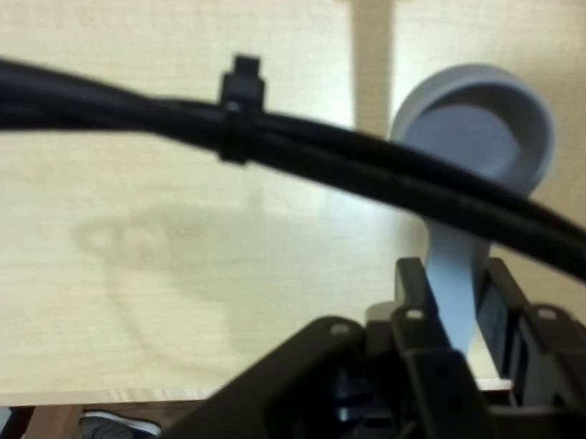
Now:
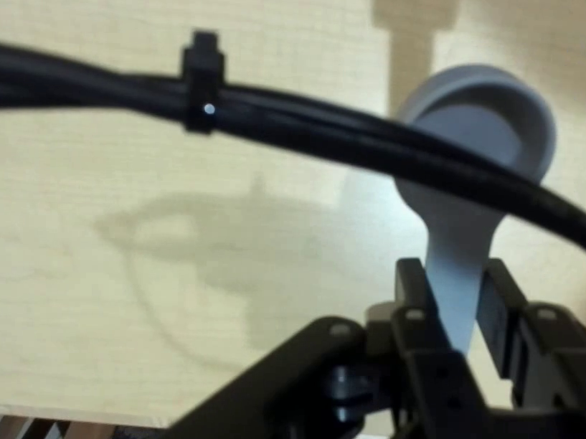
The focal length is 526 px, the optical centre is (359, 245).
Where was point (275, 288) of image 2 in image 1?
[219, 229]
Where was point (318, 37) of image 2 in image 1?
out of view
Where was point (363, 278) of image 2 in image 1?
[310, 209]
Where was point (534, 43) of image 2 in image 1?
out of view
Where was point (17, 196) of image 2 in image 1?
out of view
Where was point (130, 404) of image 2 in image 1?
[84, 378]
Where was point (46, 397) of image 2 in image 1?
out of view
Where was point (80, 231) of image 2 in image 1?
out of view
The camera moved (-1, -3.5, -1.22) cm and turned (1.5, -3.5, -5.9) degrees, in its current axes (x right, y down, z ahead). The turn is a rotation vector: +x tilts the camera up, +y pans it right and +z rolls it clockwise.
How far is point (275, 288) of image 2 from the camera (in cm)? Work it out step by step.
In image 1: (219, 229)
Lens distortion: small
Corrected for the turn = (219, 229) rotated by (-1.5, 3.5, 5.9) degrees = (255, 230)
Parallax in y = 230 − 288 = -58 px
Pixels from centre = 230 − 245 = -15 px
Depth = (focal length × move down − pixels from centre × move ahead) / parallax = (526 × (-3.5) − (-15) × (-1.22)) / (-58) = (-1841 − 18.3) / (-58) = -1859.3 / (-58) = 32.1 cm
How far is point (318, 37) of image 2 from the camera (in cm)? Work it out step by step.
In image 1: out of view, so can't triangulate
Estimated depth ≈ 23.5 cm
